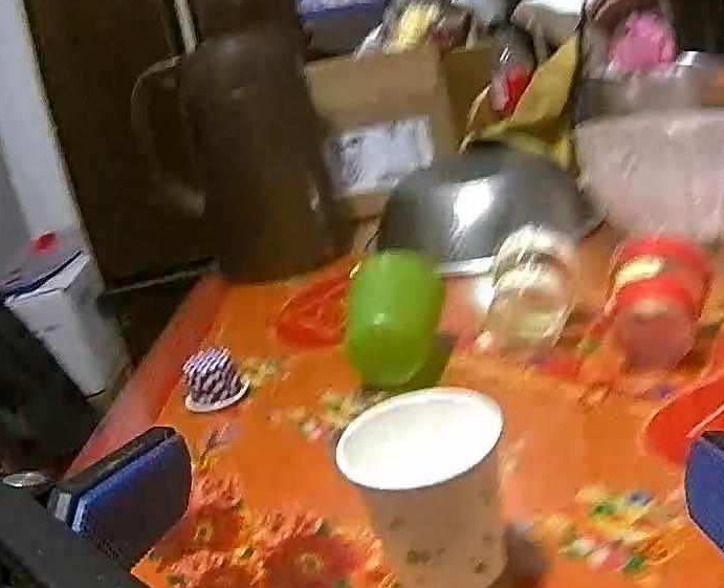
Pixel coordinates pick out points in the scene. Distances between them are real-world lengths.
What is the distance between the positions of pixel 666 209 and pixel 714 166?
5.5cm

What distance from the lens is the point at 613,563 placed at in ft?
1.103

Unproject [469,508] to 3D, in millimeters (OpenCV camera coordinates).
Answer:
(43, 88, 310)

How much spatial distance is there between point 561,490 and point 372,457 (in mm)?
130

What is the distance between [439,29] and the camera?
3.107 feet

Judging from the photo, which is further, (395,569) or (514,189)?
(514,189)

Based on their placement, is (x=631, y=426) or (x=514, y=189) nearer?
(x=631, y=426)

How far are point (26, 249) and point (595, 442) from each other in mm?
1573

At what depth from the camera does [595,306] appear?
23.14 inches

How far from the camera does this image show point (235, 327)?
2.396 feet

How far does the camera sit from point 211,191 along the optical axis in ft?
2.731

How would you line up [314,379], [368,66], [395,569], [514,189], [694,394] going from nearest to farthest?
[395,569] < [694,394] < [314,379] < [514,189] < [368,66]

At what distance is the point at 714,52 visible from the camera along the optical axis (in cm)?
135.3

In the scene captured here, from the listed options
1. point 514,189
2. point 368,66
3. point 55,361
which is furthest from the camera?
point 55,361

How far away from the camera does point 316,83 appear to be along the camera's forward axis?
0.911 meters

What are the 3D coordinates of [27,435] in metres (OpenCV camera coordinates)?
(-0.552, 0.235, 1.189)

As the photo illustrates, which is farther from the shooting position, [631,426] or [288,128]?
[288,128]

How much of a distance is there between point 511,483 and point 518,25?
704 mm

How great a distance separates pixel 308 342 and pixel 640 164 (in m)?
0.311

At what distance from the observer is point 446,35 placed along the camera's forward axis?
0.951 m

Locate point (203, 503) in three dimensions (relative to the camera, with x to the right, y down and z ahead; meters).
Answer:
(-0.100, 0.130, 0.467)

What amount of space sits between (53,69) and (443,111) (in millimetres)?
866

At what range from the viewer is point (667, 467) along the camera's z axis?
389mm
